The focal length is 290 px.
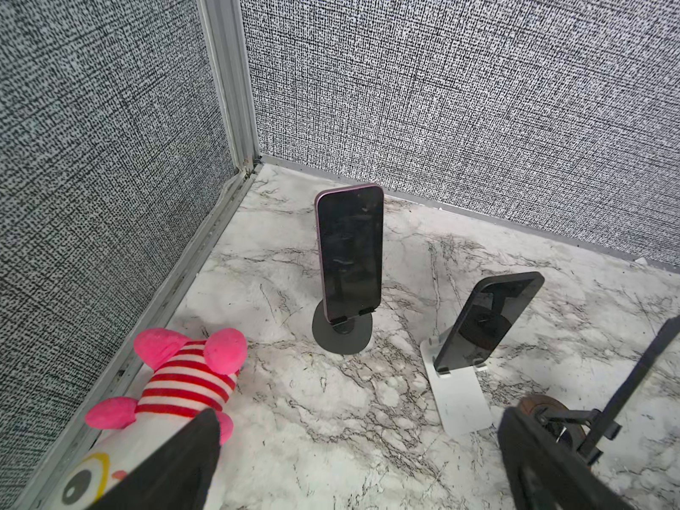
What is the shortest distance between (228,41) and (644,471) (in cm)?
78.7

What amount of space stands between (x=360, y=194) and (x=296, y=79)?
32.4 centimetres

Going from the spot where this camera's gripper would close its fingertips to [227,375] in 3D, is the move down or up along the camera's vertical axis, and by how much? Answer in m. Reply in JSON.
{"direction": "down", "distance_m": 0.062}

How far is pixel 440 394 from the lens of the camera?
13.64 inches

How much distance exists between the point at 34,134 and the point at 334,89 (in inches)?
14.81

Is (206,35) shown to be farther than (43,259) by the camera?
Yes

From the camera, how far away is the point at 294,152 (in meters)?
0.591

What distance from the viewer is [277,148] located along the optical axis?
59.5 cm

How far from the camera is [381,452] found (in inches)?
12.35

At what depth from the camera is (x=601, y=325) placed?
0.432 metres

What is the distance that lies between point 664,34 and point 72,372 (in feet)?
2.658

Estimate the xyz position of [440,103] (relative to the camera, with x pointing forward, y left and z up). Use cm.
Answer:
(46.2, -16.6, 23.2)

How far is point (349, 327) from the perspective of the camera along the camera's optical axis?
1.269ft

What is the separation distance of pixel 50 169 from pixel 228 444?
0.301 meters

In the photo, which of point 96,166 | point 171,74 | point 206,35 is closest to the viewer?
point 96,166

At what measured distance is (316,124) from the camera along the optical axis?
541 mm

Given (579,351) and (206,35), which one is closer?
(579,351)

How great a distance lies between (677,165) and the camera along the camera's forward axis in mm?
430

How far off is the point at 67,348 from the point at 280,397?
0.239 m

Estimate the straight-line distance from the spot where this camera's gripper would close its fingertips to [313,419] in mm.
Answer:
268

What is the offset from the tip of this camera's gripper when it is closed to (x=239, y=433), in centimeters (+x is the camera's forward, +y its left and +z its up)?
(22.2, 11.4, -13.0)

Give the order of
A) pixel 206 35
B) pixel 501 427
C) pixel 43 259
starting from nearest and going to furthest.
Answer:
pixel 501 427 < pixel 43 259 < pixel 206 35

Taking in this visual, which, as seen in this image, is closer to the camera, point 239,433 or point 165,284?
point 239,433

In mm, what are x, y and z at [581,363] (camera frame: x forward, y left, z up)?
(392, -355, -149)

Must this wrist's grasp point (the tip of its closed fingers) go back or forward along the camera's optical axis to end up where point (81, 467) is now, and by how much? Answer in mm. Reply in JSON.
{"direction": "forward", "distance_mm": 145}

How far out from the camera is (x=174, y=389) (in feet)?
0.885

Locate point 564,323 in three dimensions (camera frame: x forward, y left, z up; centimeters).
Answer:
(42.8, -35.7, -10.2)
